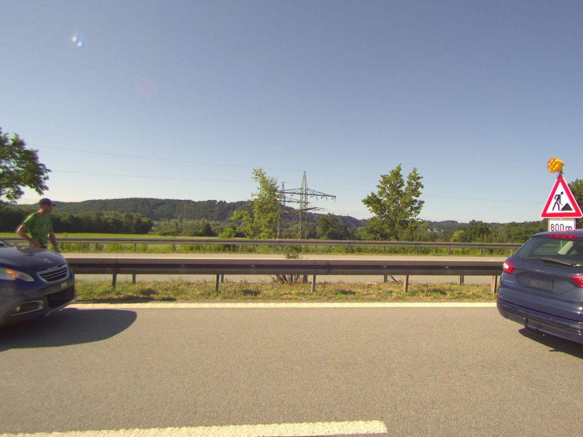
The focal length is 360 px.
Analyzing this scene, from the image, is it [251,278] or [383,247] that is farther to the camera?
[383,247]

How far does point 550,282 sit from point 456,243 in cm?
1845

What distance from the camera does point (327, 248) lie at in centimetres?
2317

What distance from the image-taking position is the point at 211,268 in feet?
22.7

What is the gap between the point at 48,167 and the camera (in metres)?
25.5

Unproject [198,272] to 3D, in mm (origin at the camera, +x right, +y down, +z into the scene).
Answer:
(-1785, 994, 6944)

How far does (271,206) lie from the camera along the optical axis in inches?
959

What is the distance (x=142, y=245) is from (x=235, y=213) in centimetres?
615

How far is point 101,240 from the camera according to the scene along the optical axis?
766 inches

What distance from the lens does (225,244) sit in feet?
74.4

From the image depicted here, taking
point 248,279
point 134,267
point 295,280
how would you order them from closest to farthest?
point 134,267 → point 295,280 → point 248,279

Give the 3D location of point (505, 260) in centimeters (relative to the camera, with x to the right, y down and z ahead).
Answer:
(292, 55, 481)

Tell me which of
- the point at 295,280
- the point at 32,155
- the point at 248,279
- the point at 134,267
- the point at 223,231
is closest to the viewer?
the point at 134,267

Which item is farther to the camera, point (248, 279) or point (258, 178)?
point (258, 178)

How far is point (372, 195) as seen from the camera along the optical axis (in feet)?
90.5

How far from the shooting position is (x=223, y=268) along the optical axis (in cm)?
689

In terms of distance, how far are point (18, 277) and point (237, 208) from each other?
67.2 ft

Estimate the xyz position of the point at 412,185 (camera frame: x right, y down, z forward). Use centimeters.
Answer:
(934, -245, 2749)

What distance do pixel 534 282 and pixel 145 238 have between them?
18834 millimetres

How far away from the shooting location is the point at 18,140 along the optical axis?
24732mm

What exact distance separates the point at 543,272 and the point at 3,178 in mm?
27455

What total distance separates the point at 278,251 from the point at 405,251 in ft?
24.3

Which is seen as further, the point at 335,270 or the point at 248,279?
the point at 248,279
